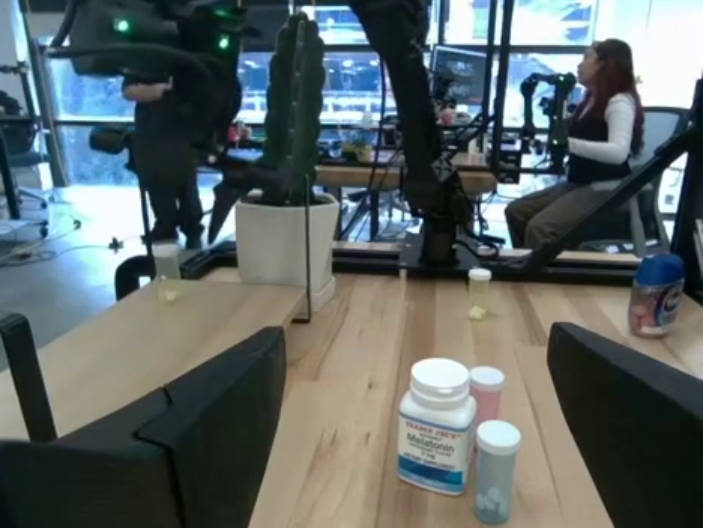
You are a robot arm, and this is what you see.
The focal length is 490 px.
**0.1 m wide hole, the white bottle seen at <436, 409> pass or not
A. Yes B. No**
A

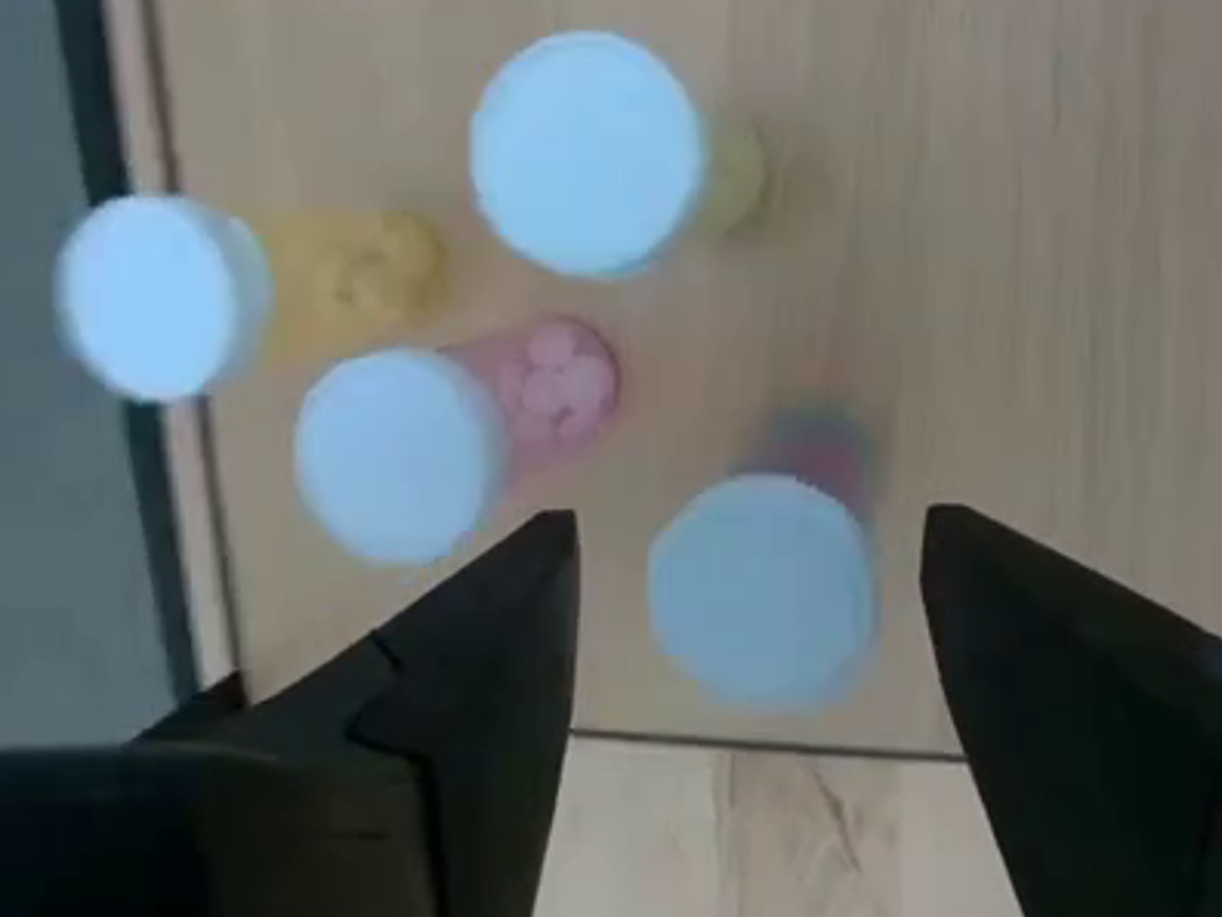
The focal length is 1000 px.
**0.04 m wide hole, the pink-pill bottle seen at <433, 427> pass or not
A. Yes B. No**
A

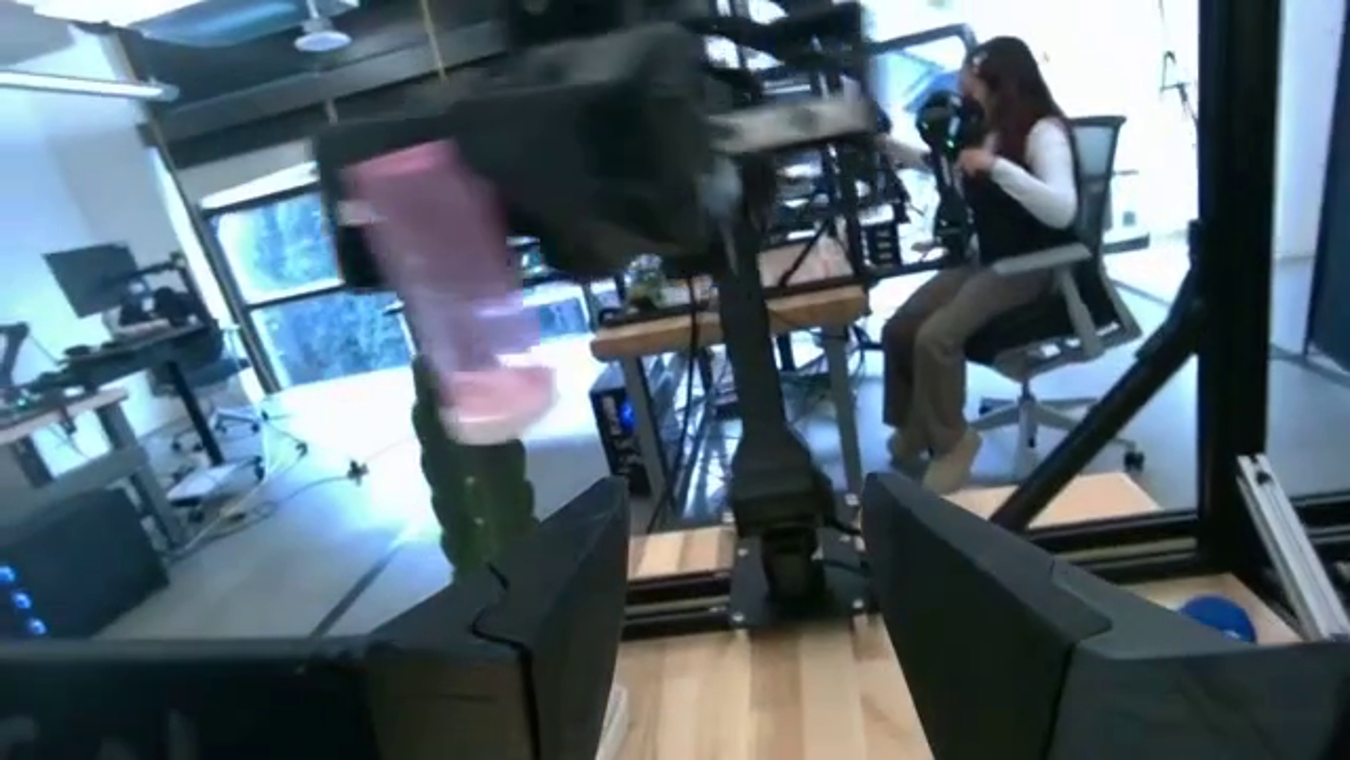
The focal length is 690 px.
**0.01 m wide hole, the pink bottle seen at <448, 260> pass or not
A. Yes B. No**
B

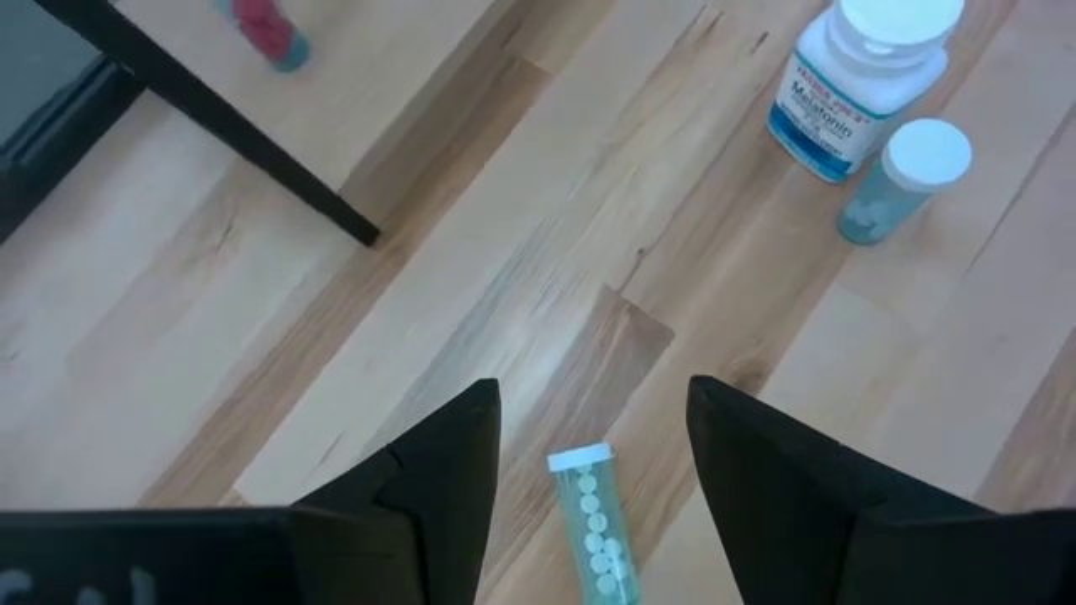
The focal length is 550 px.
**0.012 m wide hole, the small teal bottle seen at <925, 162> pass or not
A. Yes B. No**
B

